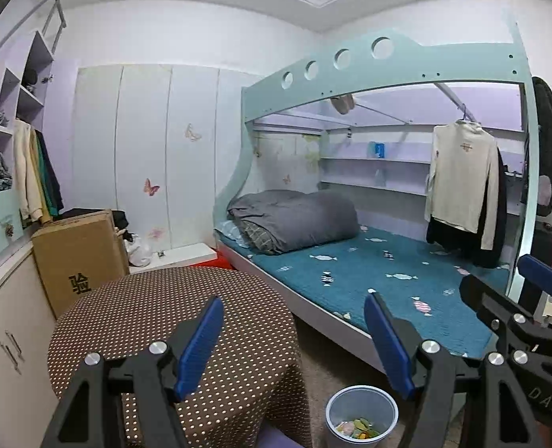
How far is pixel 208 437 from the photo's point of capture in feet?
0.716

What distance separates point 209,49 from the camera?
1607mm

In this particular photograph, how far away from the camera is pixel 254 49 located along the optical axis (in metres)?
1.814

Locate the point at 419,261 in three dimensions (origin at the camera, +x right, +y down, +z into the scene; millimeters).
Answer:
(882, 229, 1317)

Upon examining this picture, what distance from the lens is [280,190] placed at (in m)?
2.134

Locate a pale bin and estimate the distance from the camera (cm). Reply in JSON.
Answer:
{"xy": [361, 401], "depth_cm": 69.2}

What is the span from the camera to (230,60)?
1732mm

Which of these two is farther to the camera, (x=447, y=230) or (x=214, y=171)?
(x=214, y=171)

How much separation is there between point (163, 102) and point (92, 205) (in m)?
0.901

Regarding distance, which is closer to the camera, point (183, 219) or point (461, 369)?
point (461, 369)

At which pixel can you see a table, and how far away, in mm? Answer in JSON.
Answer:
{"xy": [164, 319], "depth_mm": 454}

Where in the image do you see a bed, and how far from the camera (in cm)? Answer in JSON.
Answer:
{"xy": [378, 284], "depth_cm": 111.2}

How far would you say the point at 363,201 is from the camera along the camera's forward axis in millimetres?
2152

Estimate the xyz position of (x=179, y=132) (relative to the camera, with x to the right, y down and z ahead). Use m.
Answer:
(-0.733, -0.693, 1.662)

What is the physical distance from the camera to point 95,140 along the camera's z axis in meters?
1.310

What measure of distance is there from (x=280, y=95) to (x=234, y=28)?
3.410 feet

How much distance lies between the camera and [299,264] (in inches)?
54.94

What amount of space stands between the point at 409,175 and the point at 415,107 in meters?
0.564

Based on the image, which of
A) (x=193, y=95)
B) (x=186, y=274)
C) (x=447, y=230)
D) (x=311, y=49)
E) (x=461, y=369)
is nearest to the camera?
(x=461, y=369)

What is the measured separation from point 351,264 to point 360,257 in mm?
137
